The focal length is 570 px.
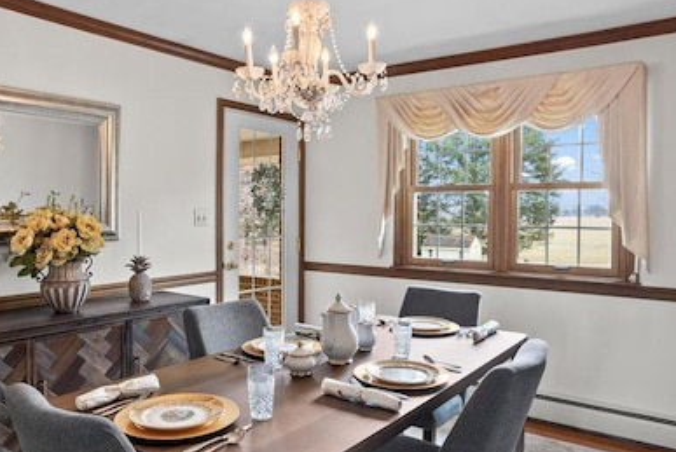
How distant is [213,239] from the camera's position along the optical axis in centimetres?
408

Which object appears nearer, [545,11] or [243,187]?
[545,11]

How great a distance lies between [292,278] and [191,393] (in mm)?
2950

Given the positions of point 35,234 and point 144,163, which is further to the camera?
point 144,163

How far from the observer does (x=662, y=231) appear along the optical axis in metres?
3.32

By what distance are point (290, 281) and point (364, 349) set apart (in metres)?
2.41

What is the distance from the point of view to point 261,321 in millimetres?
2708

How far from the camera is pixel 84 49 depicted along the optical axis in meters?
3.25

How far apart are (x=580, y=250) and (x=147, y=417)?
3.00 meters

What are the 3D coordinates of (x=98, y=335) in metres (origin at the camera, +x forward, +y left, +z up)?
(2.82, 1.20, -0.55)

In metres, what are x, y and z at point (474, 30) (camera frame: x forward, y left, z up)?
(3.48, -0.83, 1.20)

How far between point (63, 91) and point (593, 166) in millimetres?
3219

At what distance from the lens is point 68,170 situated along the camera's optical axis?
321 centimetres

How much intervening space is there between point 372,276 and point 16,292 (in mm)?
2482

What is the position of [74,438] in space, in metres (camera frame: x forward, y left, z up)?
(1.18, 0.55, -0.45)

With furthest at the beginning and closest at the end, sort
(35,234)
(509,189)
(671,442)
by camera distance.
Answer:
(509,189)
(671,442)
(35,234)

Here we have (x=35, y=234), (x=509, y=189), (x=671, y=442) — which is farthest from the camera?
(x=509, y=189)

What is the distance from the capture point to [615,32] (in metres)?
3.41

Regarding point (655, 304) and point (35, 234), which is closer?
point (35, 234)

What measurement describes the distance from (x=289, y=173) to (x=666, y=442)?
10.4ft

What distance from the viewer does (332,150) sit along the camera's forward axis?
4660 millimetres

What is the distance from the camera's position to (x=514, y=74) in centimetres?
379

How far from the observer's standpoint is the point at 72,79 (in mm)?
3197
